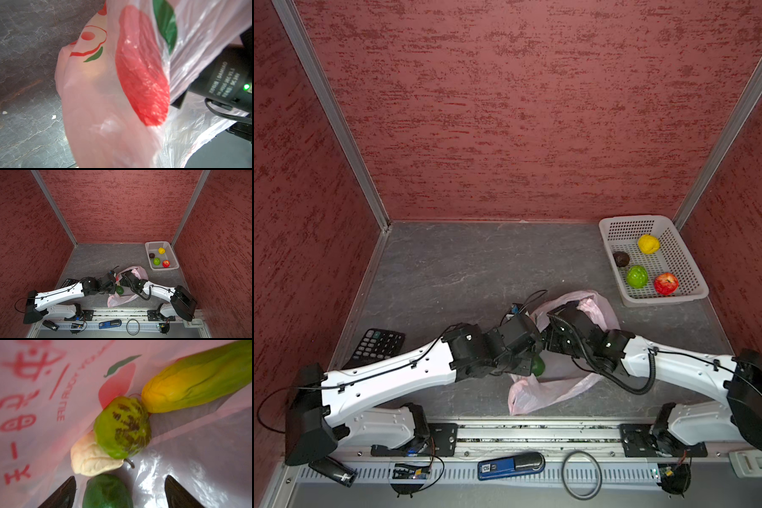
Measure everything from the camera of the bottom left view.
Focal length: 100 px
**How far apart sideways are the gripper tips and the dark green fruit at pixel (107,497), and in what direction (centimeters)?**
Left 1.4 centimeters

**How much approach distance remains between the fingertips and the dark green fruit at pixel (107,497) (centimeters)?**
Around 1.6 centimeters

**Up or down, and how much, to bring the fingers in line with the dark green fruit at pixel (107,497) in the wrist camera picture (centimeters)?**
Down 5.2 centimeters

**How far in the gripper's pointing direction does the bag at pixel (200,460) lie beyond the fingertips (centimeters)?**
Around 2.9 centimeters

**With a tolerance of 5 centimeters, is the gripper pointed at the bag at pixel (200,460)?**
No

